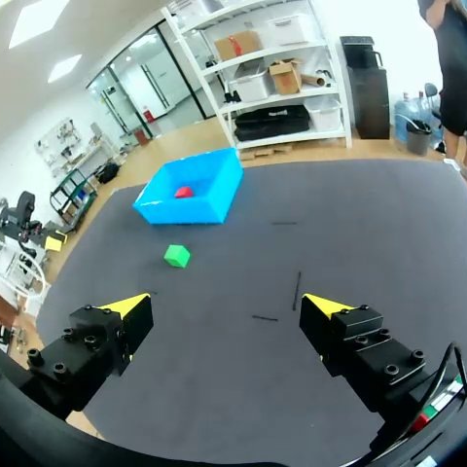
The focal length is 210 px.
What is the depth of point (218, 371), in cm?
22.4
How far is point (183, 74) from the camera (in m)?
2.784
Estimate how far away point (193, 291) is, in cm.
32.7
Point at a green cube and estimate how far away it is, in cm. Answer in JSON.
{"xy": [177, 255], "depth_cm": 35.3}
